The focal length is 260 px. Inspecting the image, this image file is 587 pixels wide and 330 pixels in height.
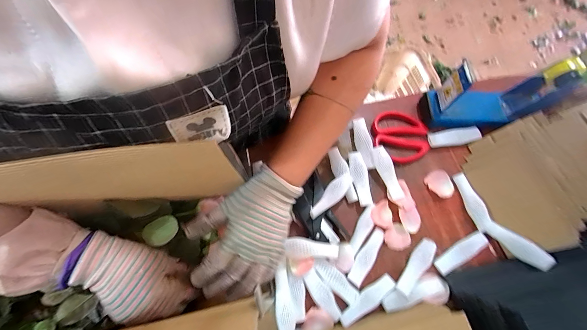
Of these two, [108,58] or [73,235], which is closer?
[108,58]

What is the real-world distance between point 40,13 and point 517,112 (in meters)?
0.596

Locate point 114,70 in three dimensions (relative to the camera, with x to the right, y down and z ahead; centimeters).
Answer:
(-9.7, -5.1, 14.1)

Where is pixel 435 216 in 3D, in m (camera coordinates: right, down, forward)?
(0.226, 0.083, 0.415)

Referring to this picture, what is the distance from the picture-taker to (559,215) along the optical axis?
36.2 centimetres

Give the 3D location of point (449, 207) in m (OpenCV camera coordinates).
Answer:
(0.249, 0.069, 0.415)

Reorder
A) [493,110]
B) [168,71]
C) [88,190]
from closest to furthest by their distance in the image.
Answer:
[168,71] < [88,190] < [493,110]

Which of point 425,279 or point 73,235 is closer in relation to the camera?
point 73,235

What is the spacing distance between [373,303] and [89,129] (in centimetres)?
37.5

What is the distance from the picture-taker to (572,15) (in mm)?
1509

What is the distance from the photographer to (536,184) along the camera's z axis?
0.385 metres

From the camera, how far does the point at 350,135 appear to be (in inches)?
17.87

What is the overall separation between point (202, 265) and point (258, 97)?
0.192 m

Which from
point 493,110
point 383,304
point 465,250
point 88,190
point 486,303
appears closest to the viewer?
point 88,190

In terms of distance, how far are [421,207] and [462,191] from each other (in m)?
0.069

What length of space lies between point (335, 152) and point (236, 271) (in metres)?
0.235

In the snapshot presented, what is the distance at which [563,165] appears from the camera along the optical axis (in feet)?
1.217

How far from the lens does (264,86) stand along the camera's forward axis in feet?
0.715

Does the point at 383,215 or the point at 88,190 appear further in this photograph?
the point at 383,215

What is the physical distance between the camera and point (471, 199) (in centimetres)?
40.7

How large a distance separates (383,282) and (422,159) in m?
0.214

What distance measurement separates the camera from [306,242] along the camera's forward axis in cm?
35.8

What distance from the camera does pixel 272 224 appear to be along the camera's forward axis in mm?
295
